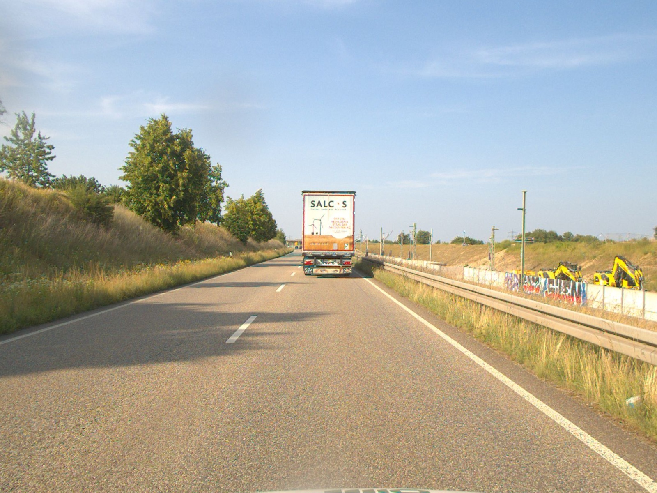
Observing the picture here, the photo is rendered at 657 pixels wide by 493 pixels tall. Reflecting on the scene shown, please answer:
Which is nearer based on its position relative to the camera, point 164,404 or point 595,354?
point 164,404

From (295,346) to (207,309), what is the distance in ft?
22.0

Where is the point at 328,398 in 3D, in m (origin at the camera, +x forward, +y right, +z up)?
(6.80, 0.00, -1.49)

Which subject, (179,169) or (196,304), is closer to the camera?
(196,304)

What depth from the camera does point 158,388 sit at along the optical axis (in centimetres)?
726

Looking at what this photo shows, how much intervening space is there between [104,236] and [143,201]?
16.9 m

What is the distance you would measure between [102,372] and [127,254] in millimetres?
25890

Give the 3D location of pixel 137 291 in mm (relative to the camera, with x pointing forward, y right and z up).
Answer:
(20145, -5754, -1281)

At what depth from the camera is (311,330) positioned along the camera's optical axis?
1234cm

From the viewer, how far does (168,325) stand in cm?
1308

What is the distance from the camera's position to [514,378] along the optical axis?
7.79 m

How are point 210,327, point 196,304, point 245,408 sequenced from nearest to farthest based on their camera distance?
point 245,408, point 210,327, point 196,304

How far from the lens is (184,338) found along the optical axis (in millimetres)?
11304

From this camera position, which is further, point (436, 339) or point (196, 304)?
point (196, 304)

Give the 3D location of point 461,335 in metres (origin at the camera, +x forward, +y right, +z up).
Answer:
(11.89, 2.40, -1.52)

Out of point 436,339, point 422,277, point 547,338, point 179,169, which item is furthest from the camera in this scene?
point 179,169

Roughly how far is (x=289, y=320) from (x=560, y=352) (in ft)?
21.9

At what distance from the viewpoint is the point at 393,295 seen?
21571 millimetres

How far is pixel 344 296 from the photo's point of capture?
67.8 feet

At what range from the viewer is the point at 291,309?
1617 centimetres

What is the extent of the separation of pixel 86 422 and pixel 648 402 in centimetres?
507

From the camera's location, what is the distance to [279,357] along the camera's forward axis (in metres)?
9.32

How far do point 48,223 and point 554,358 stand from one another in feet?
75.2
